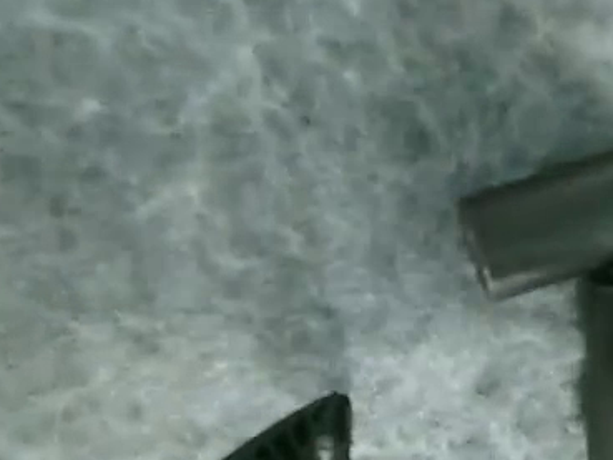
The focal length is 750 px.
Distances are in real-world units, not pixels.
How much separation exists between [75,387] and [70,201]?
0.032 m

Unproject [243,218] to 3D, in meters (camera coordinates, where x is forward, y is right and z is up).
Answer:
(0.126, -0.010, 0.002)

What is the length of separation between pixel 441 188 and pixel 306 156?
0.023 metres

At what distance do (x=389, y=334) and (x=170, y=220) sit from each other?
4.1 centimetres

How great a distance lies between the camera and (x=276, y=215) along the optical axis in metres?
0.126

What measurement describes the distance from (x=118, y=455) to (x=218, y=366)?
2.4 cm

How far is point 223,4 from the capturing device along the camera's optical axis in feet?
0.401

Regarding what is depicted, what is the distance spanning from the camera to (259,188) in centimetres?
12.5

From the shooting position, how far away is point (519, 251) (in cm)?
10.9

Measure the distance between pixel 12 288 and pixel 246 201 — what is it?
41mm

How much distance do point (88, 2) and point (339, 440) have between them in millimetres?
77

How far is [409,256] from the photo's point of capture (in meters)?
0.124

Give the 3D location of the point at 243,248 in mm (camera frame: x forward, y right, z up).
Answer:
(127, -10, -3)

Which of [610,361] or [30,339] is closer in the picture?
[610,361]

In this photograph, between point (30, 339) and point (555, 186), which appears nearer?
point (555, 186)

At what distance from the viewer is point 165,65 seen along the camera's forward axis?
124 mm

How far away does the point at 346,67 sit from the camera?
0.121 metres

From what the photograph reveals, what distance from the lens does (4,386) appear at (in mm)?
134

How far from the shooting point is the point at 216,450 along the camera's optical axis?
133 millimetres

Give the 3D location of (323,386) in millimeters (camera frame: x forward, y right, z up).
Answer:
(129, 3, -27)
